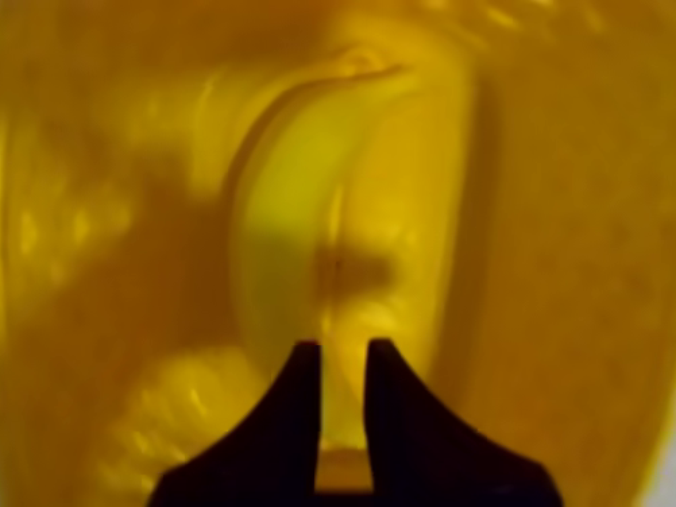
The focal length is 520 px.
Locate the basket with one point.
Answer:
[586,270]

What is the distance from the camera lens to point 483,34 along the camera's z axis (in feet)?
0.626

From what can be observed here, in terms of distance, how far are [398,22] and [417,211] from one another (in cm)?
7.4

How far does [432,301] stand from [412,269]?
0.053 feet

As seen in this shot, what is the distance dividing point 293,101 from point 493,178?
8.4 centimetres

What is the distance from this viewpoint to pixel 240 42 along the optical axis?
0.610 feet

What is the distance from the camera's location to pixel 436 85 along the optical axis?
19.1 cm

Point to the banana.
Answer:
(288,229)

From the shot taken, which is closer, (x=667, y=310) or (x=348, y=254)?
(x=348, y=254)

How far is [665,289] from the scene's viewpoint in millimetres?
225

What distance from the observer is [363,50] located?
0.616 ft

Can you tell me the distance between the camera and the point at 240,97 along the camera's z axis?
0.189 metres

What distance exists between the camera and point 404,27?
0.616 feet

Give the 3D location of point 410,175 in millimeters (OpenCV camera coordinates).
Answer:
(27, -29, 194)

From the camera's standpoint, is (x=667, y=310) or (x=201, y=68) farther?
(x=667, y=310)

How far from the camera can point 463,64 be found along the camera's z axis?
19.3 centimetres

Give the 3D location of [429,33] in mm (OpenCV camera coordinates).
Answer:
(36, -86, 189)

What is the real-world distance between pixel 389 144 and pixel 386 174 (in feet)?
0.037
